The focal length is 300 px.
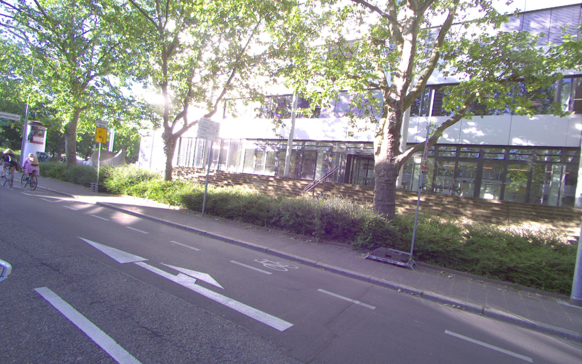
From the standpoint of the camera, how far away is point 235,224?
410 inches

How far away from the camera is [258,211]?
34.4ft

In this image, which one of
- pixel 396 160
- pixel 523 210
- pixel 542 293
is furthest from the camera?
pixel 523 210

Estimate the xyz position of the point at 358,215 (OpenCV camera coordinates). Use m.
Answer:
(1.91, 0.70, 8.62)

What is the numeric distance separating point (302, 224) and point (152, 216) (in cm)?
527

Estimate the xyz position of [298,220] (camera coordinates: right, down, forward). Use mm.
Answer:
(183, 912, 9349)

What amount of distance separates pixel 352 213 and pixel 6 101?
49.0 meters

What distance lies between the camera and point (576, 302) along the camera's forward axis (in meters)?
5.74

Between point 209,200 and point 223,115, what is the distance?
1949 centimetres

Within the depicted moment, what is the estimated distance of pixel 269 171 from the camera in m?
30.8

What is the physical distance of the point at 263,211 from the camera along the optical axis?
34.3 feet

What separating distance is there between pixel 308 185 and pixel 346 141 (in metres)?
5.95

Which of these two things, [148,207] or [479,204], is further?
[479,204]

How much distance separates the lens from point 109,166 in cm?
1784

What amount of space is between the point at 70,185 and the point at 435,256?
18958mm

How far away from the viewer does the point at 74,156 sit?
762 inches

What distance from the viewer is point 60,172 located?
1848 centimetres

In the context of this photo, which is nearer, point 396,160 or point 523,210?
point 396,160

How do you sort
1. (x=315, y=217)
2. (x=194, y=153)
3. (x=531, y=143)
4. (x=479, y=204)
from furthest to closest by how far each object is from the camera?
(x=194, y=153), (x=531, y=143), (x=479, y=204), (x=315, y=217)

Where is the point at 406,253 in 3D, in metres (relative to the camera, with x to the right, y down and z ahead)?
(2.77, 1.47, 7.28)

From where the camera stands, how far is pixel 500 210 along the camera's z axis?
525 inches

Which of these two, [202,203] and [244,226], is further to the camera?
[202,203]

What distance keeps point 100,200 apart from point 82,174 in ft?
18.6
